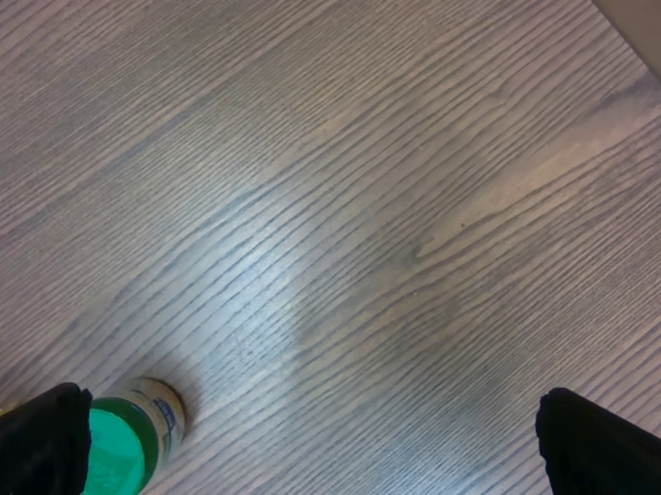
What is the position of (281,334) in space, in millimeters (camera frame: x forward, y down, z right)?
(352, 69, -39)

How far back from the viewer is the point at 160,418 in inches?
11.67

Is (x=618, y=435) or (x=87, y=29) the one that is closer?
(x=618, y=435)

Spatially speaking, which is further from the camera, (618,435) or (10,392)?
(10,392)

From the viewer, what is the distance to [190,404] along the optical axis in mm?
346

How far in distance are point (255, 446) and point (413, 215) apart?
0.221 m

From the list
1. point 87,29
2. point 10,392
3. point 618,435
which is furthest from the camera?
point 87,29

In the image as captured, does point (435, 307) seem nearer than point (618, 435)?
No

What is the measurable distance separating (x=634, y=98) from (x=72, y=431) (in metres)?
0.452

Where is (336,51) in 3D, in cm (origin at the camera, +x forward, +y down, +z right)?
(37.0, -16.3, 0.5)

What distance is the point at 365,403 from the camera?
0.351 m

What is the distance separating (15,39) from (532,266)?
0.463m

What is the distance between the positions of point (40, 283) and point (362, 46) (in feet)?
1.064

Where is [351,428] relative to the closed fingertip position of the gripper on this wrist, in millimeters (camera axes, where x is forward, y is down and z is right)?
(254, 107, 18)

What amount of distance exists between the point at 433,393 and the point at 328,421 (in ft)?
0.279

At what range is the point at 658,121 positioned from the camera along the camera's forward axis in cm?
37.5

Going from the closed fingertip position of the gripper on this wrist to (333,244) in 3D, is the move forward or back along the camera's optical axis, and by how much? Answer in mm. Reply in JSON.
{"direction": "forward", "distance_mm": 264}

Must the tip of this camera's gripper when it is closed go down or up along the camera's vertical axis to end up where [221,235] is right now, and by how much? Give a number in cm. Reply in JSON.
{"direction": "up", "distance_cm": 4.4}

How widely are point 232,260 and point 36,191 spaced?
168 mm

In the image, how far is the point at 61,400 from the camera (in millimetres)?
81

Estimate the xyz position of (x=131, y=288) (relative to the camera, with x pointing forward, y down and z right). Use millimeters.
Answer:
(351, 32, -158)

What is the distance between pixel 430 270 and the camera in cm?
36.0

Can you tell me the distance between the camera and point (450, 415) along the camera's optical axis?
1.156 ft

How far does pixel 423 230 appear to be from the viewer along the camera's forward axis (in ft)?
1.187

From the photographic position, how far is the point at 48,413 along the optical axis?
0.252 ft

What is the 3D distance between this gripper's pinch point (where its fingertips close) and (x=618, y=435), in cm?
5.3

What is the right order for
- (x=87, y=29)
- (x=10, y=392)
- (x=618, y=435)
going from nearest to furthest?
(x=618, y=435), (x=10, y=392), (x=87, y=29)
